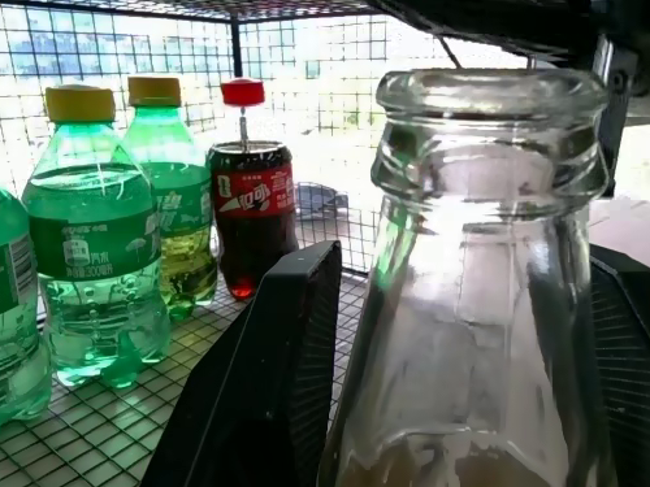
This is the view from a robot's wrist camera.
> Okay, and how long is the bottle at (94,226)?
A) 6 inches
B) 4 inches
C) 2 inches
A
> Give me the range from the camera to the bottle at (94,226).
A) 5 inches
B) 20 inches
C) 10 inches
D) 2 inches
C
